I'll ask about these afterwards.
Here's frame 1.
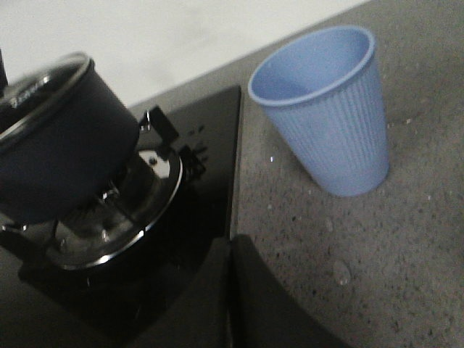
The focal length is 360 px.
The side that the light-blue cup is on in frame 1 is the right.
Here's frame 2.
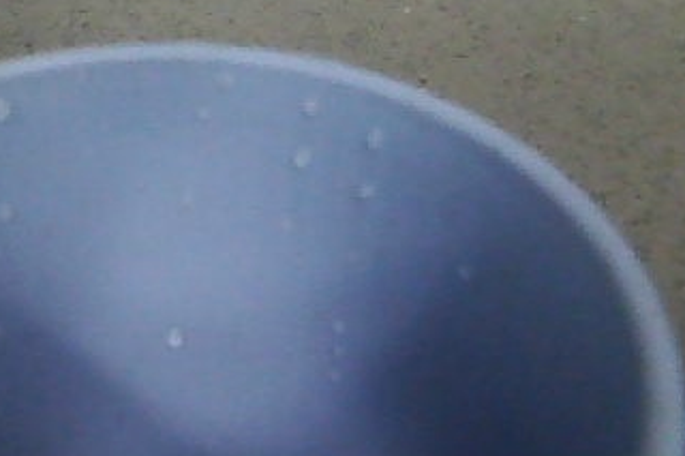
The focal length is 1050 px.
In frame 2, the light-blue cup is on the left.
